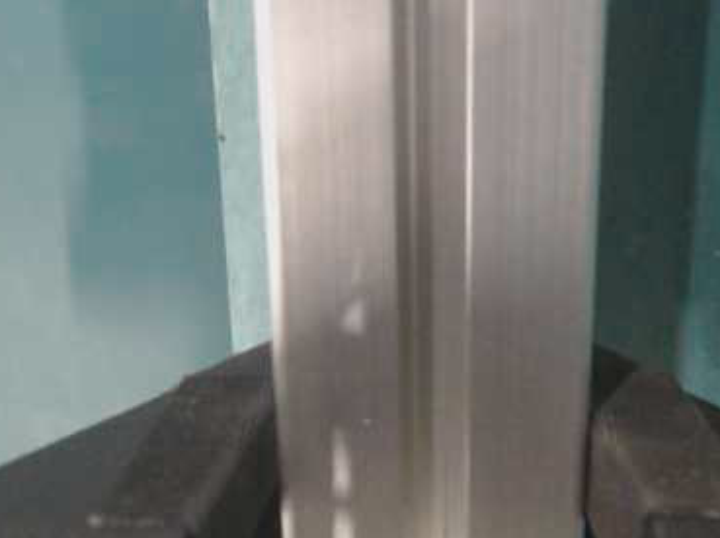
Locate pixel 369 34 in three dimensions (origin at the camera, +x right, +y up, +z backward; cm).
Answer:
(0.1, 2.0, -10.8)

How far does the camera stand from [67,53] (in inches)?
6.60

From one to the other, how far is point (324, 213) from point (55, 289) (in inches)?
3.02

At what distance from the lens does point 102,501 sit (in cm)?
9.3

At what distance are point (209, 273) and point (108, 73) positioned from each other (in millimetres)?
30

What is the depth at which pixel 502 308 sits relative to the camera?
0.114 metres

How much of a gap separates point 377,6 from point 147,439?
4.1 centimetres

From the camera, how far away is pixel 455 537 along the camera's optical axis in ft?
0.397

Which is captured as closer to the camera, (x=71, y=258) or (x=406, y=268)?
(x=406, y=268)

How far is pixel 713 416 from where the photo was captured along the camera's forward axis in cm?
11.4

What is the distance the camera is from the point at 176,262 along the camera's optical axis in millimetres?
175

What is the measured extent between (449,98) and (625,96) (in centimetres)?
6.1

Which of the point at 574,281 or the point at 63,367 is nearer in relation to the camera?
the point at 574,281

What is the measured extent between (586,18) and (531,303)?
0.025 m

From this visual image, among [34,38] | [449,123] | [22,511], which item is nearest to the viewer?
[22,511]

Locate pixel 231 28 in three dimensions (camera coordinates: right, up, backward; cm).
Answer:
(-1.7, 3.1, -16.6)

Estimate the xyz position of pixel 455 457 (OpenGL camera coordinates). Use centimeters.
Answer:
(0.9, -1.8, -11.9)

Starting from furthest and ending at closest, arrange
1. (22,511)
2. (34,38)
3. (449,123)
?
(34,38) → (449,123) → (22,511)

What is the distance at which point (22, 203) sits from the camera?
6.85 inches

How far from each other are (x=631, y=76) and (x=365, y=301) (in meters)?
0.067

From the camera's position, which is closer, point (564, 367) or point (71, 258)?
point (564, 367)

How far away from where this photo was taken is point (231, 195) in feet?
0.564

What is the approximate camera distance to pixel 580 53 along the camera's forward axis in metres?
0.108
